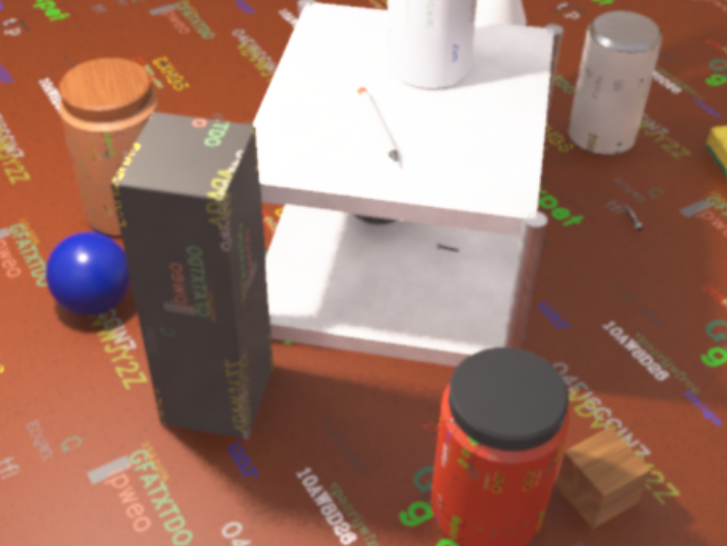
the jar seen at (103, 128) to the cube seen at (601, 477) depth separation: 13.3 centimetres
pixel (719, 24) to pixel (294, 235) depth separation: 29.2 centimetres
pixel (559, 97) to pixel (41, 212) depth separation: 14.2 centimetres
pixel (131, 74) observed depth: 82.3 centimetres
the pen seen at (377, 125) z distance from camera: 72.9 centimetres
